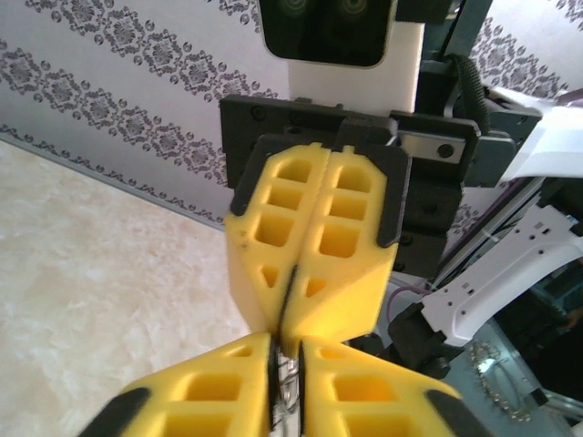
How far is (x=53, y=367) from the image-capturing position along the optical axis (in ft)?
1.08

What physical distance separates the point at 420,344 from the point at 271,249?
0.43 m

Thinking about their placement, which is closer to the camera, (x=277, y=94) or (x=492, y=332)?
(x=277, y=94)

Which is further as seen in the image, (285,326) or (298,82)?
(298,82)

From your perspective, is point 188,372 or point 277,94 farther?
point 277,94

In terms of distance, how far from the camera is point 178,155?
2.122 feet

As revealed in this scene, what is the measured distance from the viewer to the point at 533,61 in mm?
603

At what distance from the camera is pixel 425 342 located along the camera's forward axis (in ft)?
1.50

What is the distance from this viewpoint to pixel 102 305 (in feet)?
1.32

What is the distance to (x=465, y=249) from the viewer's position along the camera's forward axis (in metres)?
0.81

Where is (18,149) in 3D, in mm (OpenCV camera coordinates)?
(-394, -106, 523)

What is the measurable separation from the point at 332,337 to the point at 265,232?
3.6 cm

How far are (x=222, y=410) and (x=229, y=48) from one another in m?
0.59

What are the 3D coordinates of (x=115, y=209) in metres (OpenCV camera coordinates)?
(-0.254, -0.017, 0.533)

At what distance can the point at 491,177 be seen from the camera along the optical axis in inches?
8.82

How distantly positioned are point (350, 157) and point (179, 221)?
1.687 feet

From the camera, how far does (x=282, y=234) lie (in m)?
0.11
